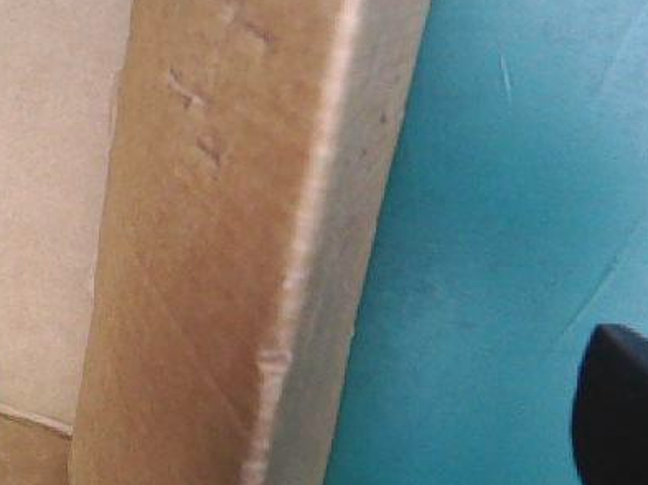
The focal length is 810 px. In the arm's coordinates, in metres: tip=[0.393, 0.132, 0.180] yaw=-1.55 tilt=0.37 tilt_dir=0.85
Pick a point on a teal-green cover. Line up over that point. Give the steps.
Teal-green cover: at (597, 164)
Going straight down, the gripper lands at: (280, 377)
Gap right in the picture ≈ 0.053 m
Gap up in the picture ≈ 0.025 m
Picture right, in the arm's axes = (cos(yaw), sin(yaw)) = (cos(-1.55), sin(-1.55)) = (0.021, -1.000)
Picture up, in the arm's axes = (-sin(yaw), cos(yaw)) = (1.000, 0.021)
Move = gap right * picture right + gap up * picture up = 0.053 * (0.021, -1.000) + 0.025 * (1.000, 0.021) = (0.026, -0.052) m
New position = tip + move = (0.393, 0.132) + (0.026, -0.052) = (0.419, 0.080) m
Distance to move = sqrt(0.026^2 + (-0.052)^2) = 0.058 m
Lined up before the move (within 0.02 m)? 0.058 >= 0.02, so no
